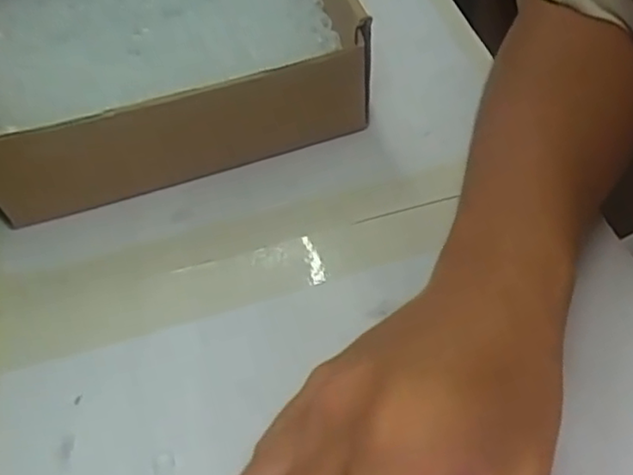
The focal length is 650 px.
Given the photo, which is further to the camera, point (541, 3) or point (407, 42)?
point (407, 42)

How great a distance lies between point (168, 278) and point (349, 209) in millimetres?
97

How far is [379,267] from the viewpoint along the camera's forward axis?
32.5 cm

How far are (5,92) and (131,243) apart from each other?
103mm

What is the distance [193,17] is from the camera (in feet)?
1.351

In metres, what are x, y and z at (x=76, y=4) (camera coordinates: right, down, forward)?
(-0.146, -0.144, 0.429)

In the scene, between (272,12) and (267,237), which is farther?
(272,12)

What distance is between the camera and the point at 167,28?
41.4 centimetres

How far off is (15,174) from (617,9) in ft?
1.000

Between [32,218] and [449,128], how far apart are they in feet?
0.752

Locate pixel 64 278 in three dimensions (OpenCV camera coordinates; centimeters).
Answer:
(-12.1, 2.0, 34.2)

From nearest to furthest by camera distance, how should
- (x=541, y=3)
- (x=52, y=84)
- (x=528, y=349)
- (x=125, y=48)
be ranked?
1. (x=528, y=349)
2. (x=541, y=3)
3. (x=52, y=84)
4. (x=125, y=48)

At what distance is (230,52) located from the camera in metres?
0.371

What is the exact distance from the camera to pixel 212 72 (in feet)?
1.208

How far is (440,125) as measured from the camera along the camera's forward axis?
1.243 feet

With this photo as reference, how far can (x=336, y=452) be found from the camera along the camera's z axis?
0.643ft

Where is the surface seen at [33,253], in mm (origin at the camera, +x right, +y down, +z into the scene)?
(-139, 8, 351)

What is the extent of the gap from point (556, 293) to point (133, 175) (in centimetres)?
22.7

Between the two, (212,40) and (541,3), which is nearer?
(541,3)

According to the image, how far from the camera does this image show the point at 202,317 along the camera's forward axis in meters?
0.321

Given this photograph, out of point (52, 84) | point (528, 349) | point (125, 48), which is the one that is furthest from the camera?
point (125, 48)

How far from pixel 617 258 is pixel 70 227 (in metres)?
0.279

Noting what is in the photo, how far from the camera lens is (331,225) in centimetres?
34.1
